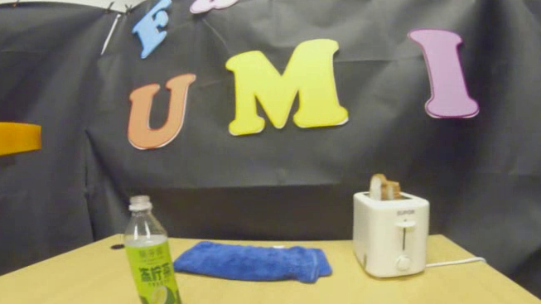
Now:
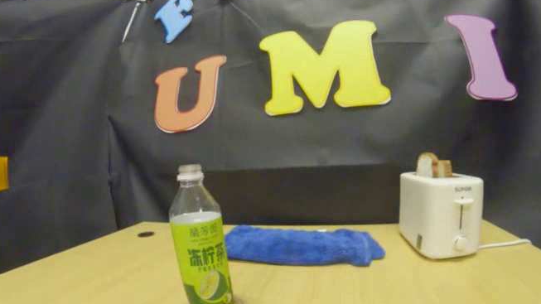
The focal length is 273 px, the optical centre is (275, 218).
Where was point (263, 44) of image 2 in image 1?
[229, 64]
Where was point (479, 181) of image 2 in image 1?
[425, 203]
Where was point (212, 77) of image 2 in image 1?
[182, 95]
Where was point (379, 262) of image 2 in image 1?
[326, 279]
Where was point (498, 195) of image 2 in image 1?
[456, 212]
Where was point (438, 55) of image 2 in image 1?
[398, 74]
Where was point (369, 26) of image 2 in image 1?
[332, 44]
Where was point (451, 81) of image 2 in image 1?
[410, 100]
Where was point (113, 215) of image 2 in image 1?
[89, 227]
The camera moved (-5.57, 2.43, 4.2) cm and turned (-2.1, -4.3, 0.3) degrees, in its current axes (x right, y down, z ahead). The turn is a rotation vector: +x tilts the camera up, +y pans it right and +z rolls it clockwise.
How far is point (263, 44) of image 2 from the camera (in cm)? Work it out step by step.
Same point in image 1: (229, 64)
Lens distortion: too large to triangulate
Depth by eye ≈ 71.2 cm
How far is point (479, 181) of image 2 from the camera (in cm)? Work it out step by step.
Same point in image 1: (425, 203)
Lens distortion: too large to triangulate
Depth by eye ≈ 39.0 cm
